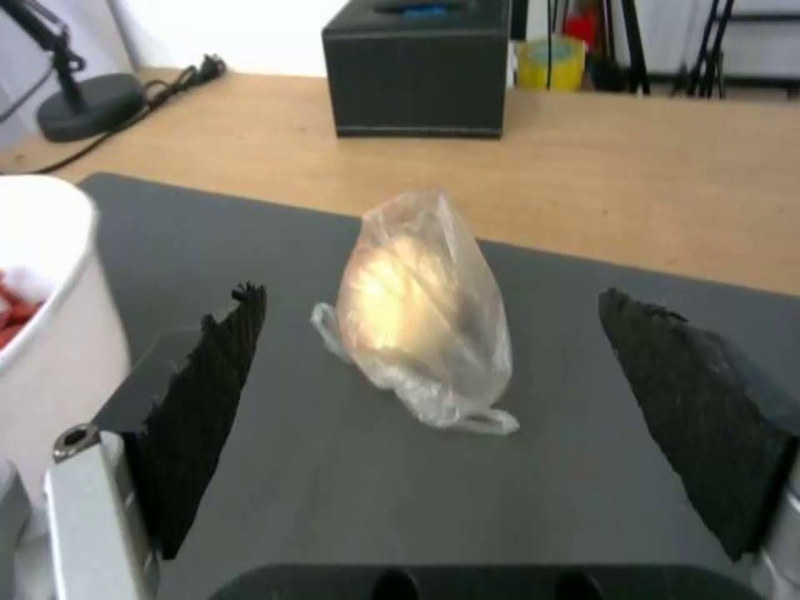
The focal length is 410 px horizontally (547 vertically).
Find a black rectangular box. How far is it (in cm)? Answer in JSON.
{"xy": [415, 65], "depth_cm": 43.2}
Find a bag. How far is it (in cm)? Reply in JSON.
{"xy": [417, 317], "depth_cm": 22.9}
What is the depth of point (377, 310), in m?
0.240
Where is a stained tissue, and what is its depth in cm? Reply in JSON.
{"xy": [721, 422], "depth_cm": 8.3}
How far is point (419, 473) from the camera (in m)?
0.225
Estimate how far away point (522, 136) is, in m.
0.426
